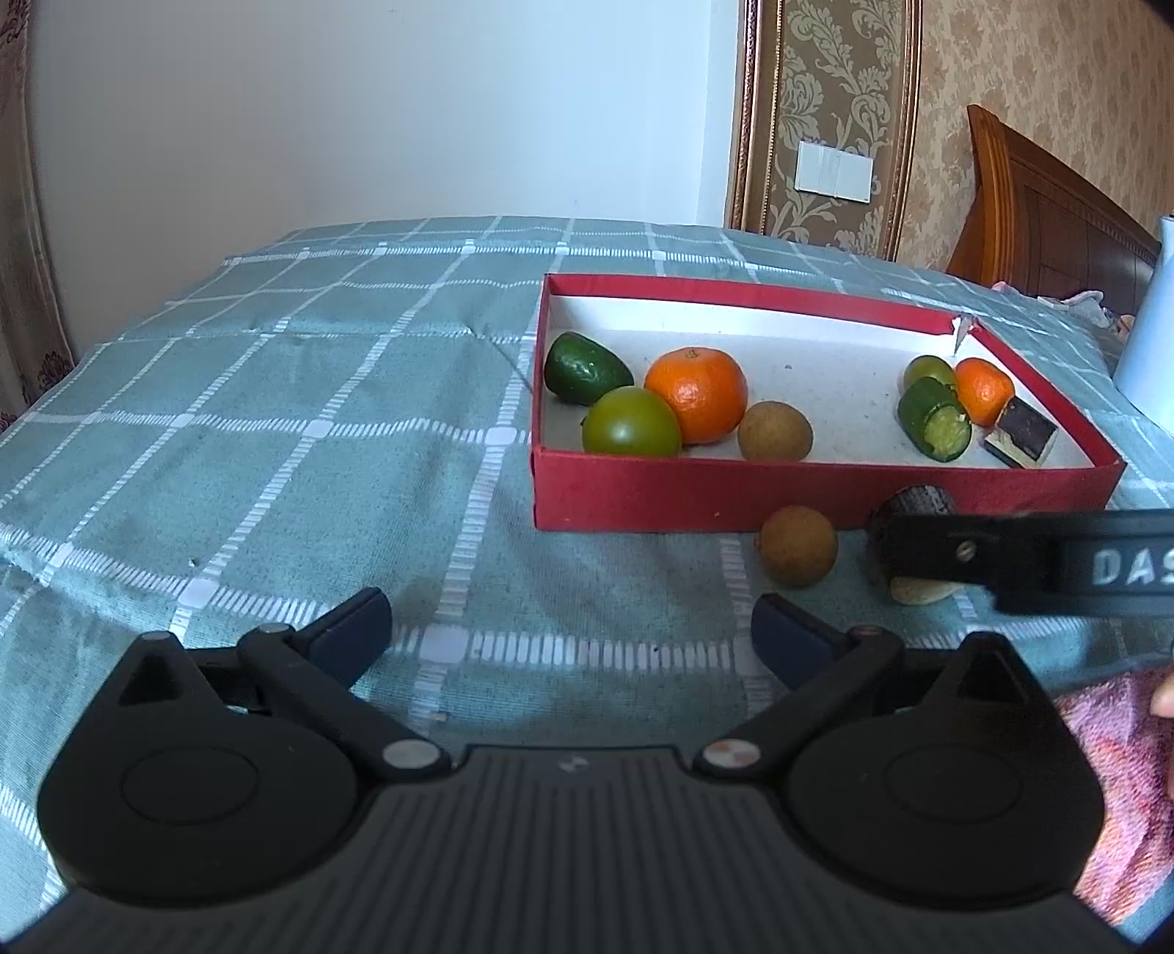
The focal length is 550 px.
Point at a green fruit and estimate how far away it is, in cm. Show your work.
Position in the image: (633, 422)
Edges: (585, 417), (678, 423)
Size in the image = √((678 - 585)² + (423 - 417)²) = 93 px
Physical size ≈ 3.4 cm
Distance from the camera = focal length · physical size / size in the image = 550 · 3.4 / 93 = 20.1 cm
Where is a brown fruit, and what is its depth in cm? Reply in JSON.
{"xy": [797, 541], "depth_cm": 16.0}
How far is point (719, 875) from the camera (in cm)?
4.0
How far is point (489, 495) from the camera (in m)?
0.203
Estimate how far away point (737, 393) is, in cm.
21.5
